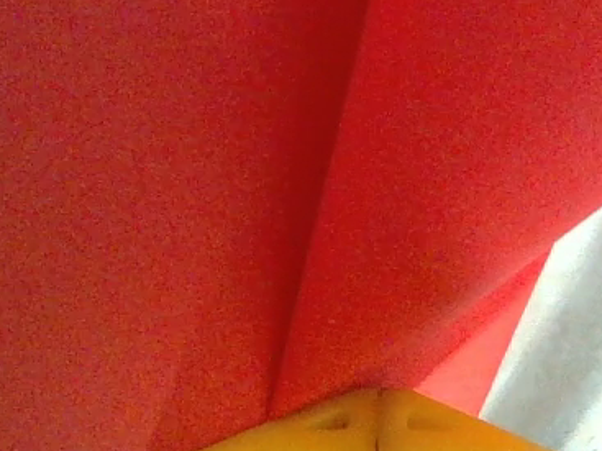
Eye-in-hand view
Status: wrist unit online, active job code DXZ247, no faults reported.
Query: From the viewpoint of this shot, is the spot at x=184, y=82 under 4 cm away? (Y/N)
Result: N
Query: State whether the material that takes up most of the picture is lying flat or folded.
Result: It is folded or creased rather than lying flat.
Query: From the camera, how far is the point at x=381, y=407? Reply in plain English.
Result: From where the picture was taken, the point at x=381, y=407 is about 8.4 cm away.
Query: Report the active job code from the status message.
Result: DXZ247
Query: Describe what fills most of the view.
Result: A red, fabric-like material fills most of the view at close range.
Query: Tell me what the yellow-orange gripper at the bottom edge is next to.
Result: The gripper is right up against the red material.
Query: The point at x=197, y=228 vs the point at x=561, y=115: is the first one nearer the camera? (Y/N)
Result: Y
